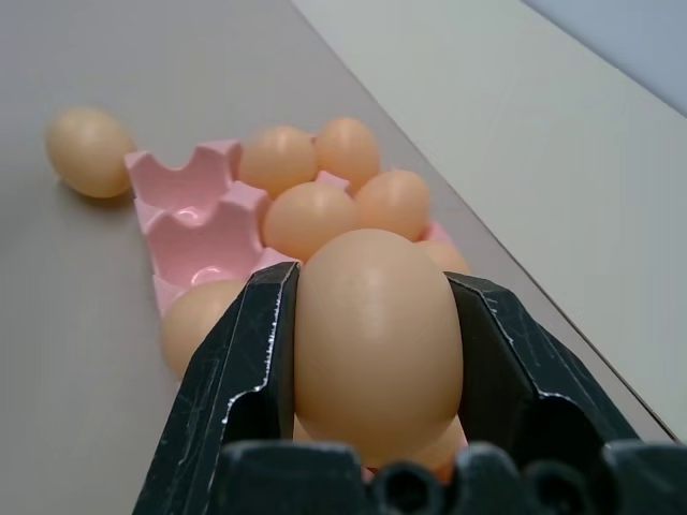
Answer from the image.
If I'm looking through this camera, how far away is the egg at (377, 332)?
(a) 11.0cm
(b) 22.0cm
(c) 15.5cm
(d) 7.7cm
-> d
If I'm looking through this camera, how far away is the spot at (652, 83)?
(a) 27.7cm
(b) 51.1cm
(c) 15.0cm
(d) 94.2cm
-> b
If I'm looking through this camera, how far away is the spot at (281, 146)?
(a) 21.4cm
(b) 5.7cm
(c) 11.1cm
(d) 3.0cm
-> a
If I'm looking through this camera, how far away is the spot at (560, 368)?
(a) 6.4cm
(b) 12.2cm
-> a
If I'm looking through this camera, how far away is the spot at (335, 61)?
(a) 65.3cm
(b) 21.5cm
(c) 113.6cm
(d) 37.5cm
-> d
